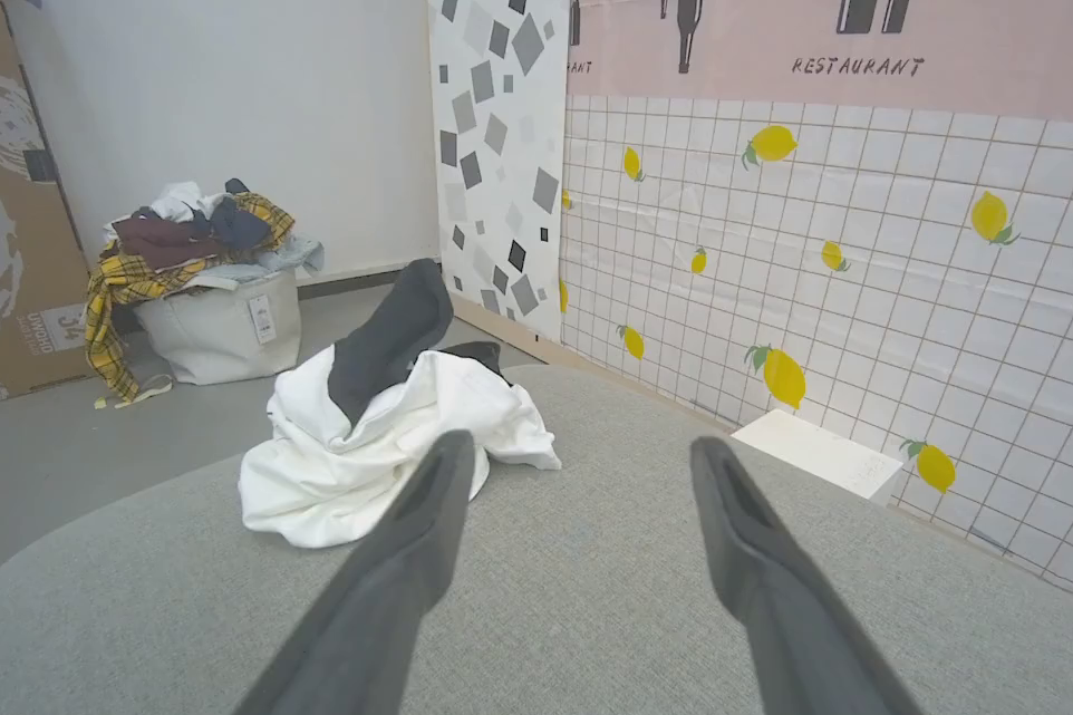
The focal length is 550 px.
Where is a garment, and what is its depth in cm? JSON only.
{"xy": [326, 474], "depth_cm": 33.7}
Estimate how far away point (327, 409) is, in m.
0.35
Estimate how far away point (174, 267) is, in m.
1.20
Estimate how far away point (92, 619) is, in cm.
29.2
